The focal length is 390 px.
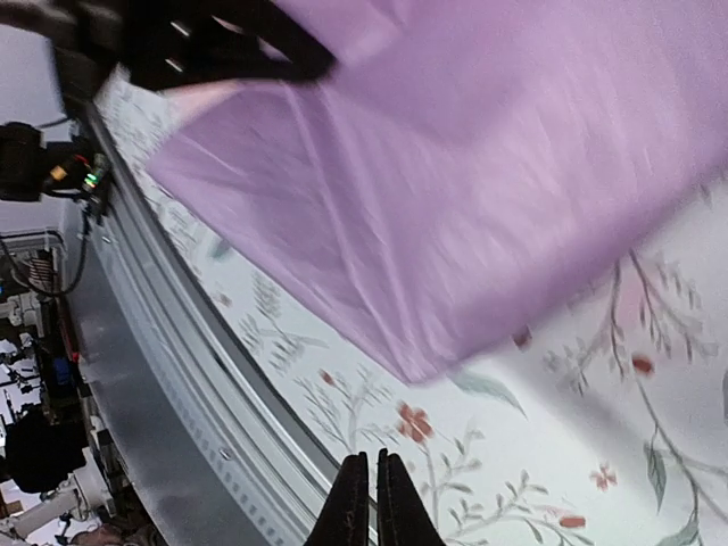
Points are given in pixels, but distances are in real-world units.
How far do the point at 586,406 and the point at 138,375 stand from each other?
16.29 inches

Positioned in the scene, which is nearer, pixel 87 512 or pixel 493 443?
pixel 493 443

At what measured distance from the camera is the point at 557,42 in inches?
3.82

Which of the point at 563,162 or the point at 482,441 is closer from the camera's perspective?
the point at 563,162

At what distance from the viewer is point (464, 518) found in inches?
5.67

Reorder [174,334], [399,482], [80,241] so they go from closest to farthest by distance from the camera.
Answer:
[399,482]
[174,334]
[80,241]

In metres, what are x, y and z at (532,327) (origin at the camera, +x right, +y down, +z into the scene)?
(0.056, 0.019, 0.120)

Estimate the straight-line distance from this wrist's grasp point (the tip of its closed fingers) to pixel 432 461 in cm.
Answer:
7.0

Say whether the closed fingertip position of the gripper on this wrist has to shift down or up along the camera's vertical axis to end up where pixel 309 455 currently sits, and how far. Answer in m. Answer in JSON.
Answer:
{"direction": "down", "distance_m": 0.051}

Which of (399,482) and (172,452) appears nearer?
(399,482)

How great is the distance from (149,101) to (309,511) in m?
0.339

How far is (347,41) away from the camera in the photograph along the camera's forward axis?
0.143 metres

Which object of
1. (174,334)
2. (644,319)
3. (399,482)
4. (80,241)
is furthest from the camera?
(80,241)

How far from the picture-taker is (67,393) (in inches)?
100.18

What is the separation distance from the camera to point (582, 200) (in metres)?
0.102

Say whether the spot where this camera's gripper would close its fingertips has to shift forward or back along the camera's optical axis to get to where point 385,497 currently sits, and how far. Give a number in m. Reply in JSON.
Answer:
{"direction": "back", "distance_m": 0.024}

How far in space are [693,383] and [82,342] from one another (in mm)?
802

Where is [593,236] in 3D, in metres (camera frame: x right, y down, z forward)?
(0.067, -0.010, 0.101)

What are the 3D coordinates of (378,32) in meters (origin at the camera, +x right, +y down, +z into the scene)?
(0.005, -0.096, 0.136)

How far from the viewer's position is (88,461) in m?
0.716

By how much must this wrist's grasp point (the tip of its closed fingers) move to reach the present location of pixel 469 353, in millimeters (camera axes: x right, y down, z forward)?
(35, -24, 37)

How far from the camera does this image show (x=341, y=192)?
0.507 feet

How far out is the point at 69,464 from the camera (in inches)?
80.11

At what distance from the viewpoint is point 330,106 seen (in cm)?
15.7

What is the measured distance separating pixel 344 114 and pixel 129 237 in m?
0.281

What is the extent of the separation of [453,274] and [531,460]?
77 millimetres

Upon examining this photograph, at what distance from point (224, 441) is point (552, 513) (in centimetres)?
22.4
